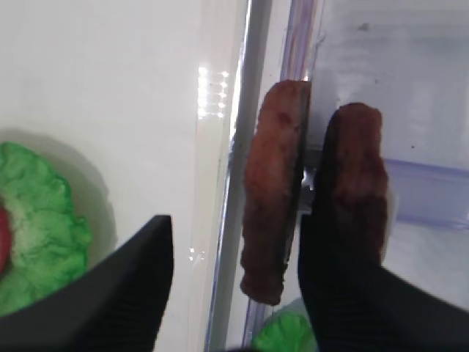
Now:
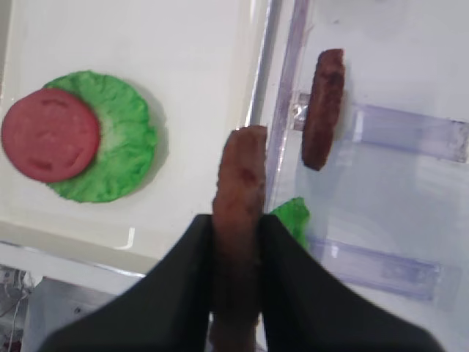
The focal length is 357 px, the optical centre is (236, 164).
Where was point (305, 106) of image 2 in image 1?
[315, 169]
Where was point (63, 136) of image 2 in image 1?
out of view
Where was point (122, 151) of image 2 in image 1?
[45, 252]
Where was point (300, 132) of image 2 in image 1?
[309, 208]
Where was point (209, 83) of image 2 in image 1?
[165, 137]
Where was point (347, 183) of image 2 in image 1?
hidden
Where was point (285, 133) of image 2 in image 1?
hidden
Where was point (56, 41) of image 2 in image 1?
out of view
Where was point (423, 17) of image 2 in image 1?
out of view
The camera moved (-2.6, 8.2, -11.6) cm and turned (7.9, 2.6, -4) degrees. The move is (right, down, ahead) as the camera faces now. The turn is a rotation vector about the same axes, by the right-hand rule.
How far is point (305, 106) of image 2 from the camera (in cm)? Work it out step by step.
Match in image 1: (315, 169)
Lens distortion: small
Corrected for the turn = (315, 169) rotated by (-7.9, -2.6, 4) degrees = (297, 223)
Shift in y = 223 - 106 = 117 px
Pixels from centre = 223 - 164 = 59 px
Depth = (focal length * move down - pixels from centre * move ahead) / shift = (357 * 8.2 - 59 * (-11.6)) / 117 = (2927.4 - (-684.4)) / 117 = 3611.8 / 117 = 30.9 cm
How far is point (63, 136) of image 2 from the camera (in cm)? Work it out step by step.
Match in image 1: out of view, so can't triangulate
Estimated depth ≈ 31.1 cm
